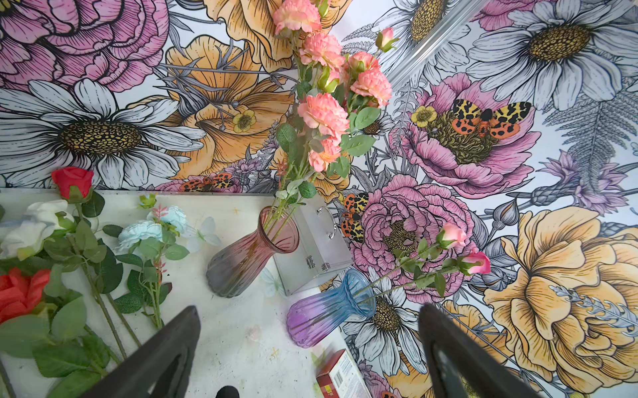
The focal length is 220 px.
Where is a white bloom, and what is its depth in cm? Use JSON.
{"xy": [60, 129], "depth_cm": 34.8}
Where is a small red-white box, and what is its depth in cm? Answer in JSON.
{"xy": [340, 379], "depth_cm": 55.2}
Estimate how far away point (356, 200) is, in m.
0.77
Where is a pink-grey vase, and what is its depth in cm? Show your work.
Position in the image: (236, 266)
Opposite edges: (214, 292), (290, 217)
Apparent span = √((290 - 214)² + (292 - 217)²) = 107 px
Physical span ≈ 23.1 cm
Depth = focal length · physical span / apparent span = 220 · 23.1 / 107 = 47.5 cm
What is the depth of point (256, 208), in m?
0.77
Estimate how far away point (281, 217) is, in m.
0.43
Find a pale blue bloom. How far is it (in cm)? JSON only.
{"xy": [136, 232], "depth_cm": 40.7}
